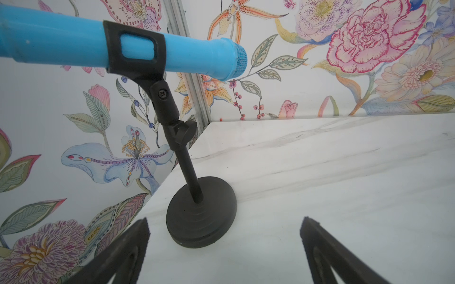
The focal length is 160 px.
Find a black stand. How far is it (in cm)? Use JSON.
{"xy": [202, 205], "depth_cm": 24.3}
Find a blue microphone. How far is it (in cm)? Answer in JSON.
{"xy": [45, 37], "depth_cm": 10.4}
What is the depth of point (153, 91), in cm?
16.2
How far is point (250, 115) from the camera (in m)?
0.531
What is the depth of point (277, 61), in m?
0.427
